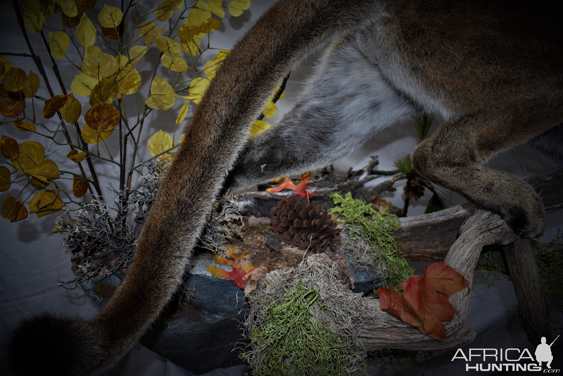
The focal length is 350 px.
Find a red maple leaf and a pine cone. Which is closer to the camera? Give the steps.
Red maple leaf: pixel (425, 299), depth ≈ 43.7 cm
Pine cone: pixel (304, 224), depth ≈ 54.9 cm
Comparison: 43.7 < 54.9
Closer to the camera: red maple leaf
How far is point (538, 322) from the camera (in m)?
0.507
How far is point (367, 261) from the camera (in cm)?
54.6
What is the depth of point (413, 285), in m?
0.435
